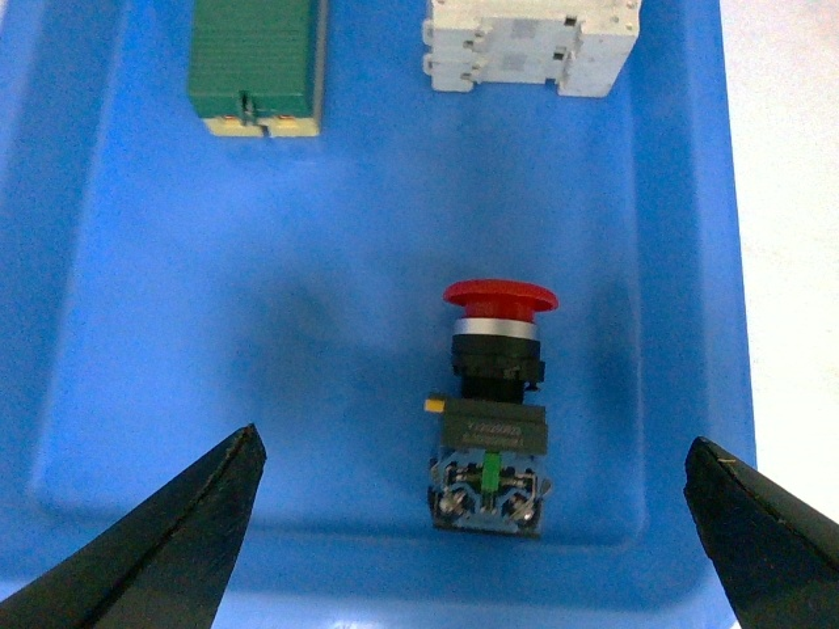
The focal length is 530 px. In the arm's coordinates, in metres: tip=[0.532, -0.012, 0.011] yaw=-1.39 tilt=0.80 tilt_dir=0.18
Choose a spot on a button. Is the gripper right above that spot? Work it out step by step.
Button: at (492, 395)
Spot straight below the gripper: (446, 444)
Gap right in the picture: about 0.014 m
Gap up in the picture: about 0.015 m
Picture right, in the arm's axes = (cos(yaw), sin(yaw)) = (cos(-1.39), sin(-1.39)) = (0.180, -0.984)
Picture up, in the arm's axes = (-sin(yaw), cos(yaw)) = (0.984, 0.180)
Move = gap right * picture right + gap up * picture up = 0.014 * (0.180, -0.984) + 0.015 * (0.984, 0.180) = (0.017, -0.011) m
Target = tip + move = (0.532, -0.012) + (0.017, -0.011) = (0.549, -0.023) m
Distance to move = sqrt(0.017^2 + (-0.011)^2) = 0.02025 m
Lined up (within 0.02 m)? 0.02025 >= 0.02, so no
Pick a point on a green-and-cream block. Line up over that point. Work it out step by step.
Green-and-cream block: at (256, 66)
Spot straight below the gripper: (446, 444)
Gap right in the picture: about -0.068 m
Gap up in the picture: about 0.129 m
Picture right, in the arm's axes = (cos(yaw), sin(yaw)) = (cos(-1.39), sin(-1.39)) = (0.180, -0.984)
Picture up, in the arm's axes = (-sin(yaw), cos(yaw)) = (0.984, 0.180)
Move = gap right * picture right + gap up * picture up = -0.068 * (0.180, -0.984) + 0.129 * (0.984, 0.180) = (0.115, 0.090) m
Target = tip + move = (0.532, -0.012) + (0.115, 0.090) = (0.647, 0.078) m
Distance to move = sqrt(0.115^2 + 0.090^2) = 0.146 m
Lined up already (within 0.02 m)? 0.146 >= 0.02, so no
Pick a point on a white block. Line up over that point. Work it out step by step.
White block: at (530, 47)
Spot straight below the gripper: (446, 444)
Gap right in the picture: about 0.031 m
Gap up in the picture: about 0.144 m
Picture right, in the arm's axes = (cos(yaw), sin(yaw)) = (cos(-1.39), sin(-1.39)) = (0.180, -0.984)
Picture up, in the arm's axes = (-sin(yaw), cos(yaw)) = (0.984, 0.180)
Move = gap right * picture right + gap up * picture up = 0.031 * (0.180, -0.984) + 0.144 * (0.984, 0.180) = (0.147, -0.005) m
Target = tip + move = (0.532, -0.012) + (0.147, -0.005) = (0.679, -0.017) m
Distance to move = sqrt(0.147^2 + (-0.005)^2) = 0.147 m
Lined up already (within 0.02 m)? 0.147 >= 0.02, so no
